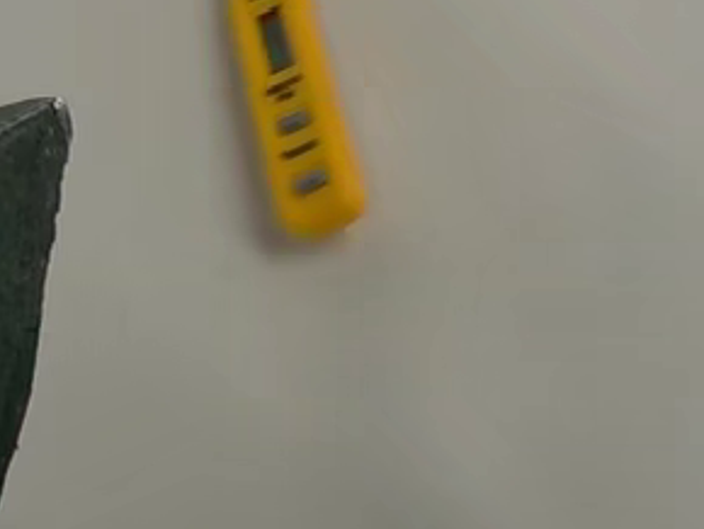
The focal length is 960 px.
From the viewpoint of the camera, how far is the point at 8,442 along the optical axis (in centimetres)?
8.0

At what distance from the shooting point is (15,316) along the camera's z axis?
0.269 feet

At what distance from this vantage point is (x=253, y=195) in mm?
186

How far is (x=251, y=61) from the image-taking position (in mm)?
197

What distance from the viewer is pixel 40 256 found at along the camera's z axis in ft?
0.30

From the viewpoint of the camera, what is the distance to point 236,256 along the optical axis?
180mm

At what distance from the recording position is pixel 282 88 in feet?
0.63

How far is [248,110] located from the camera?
19.5 cm

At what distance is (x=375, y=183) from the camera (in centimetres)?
18.6
